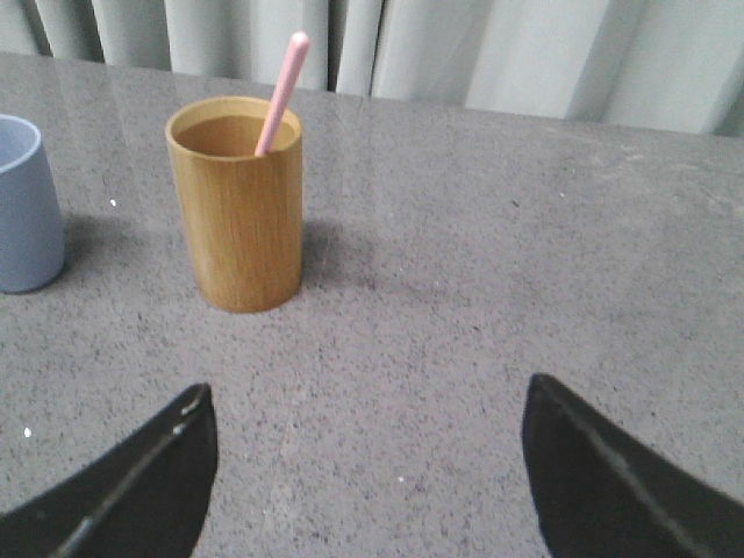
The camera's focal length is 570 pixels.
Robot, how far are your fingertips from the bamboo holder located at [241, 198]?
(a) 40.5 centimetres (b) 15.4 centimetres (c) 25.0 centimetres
c

